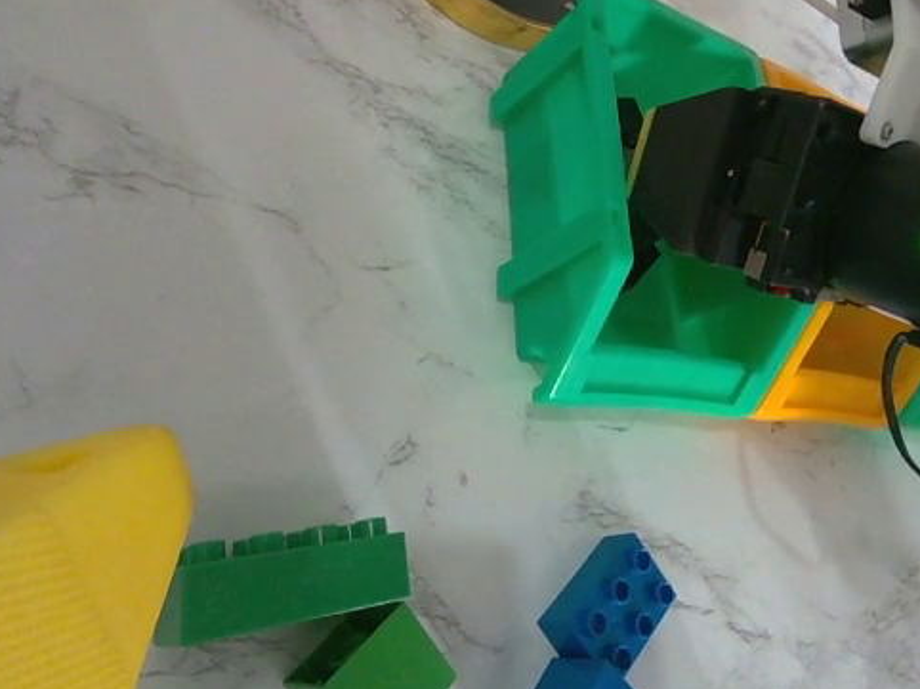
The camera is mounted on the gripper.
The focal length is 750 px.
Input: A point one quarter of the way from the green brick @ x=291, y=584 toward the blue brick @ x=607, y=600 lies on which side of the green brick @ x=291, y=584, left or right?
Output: right
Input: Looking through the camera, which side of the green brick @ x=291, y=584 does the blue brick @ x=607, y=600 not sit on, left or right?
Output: left
